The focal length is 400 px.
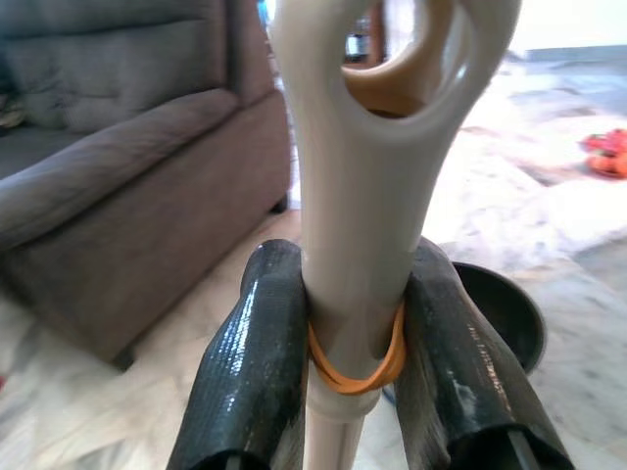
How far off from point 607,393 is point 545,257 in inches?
16.52

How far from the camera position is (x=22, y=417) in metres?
1.012

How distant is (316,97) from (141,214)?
0.955 metres

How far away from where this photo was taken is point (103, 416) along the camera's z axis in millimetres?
978

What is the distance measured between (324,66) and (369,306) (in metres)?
0.044

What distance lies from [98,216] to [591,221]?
137.8 cm

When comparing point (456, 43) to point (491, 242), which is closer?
point (456, 43)

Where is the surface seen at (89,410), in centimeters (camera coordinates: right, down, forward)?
(-56.5, 44.0, 99.7)

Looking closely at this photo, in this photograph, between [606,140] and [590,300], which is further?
[606,140]

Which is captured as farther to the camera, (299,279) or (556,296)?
(556,296)

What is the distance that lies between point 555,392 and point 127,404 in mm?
992

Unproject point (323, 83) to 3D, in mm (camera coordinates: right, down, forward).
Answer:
(1, -27, 72)

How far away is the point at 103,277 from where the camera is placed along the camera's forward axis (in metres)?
0.903

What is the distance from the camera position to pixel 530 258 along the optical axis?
1.163 metres

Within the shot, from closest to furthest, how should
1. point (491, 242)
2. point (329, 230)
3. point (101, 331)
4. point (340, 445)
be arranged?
point (329, 230), point (340, 445), point (101, 331), point (491, 242)

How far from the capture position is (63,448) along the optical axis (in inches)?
36.34

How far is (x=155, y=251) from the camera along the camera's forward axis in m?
0.991

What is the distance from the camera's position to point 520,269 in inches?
44.44

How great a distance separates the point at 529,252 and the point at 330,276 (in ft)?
4.189

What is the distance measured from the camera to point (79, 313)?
89.3 cm

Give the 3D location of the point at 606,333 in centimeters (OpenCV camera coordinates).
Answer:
(66.9, 22.9, 92.4)

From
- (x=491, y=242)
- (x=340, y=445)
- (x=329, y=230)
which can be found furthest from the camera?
(x=491, y=242)

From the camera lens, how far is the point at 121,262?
0.928m
